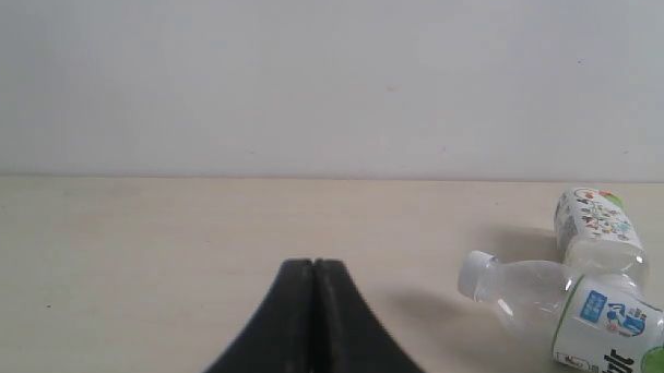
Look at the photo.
(1) Is the bottle at pixel (588, 321) right of the gripper or left of it?
Solution: Right
(2) Where does the bottle at pixel (588, 321) lie vertically with respect to the gripper's line of approach, according to the wrist camera in millimetres?
Solution: Down: 153 millimeters
(3) Along the line the hand is pointing, how far ahead of the fingertips does the bottle at pixel (588, 321) lie in millimetres?
Solution: 192 millimeters
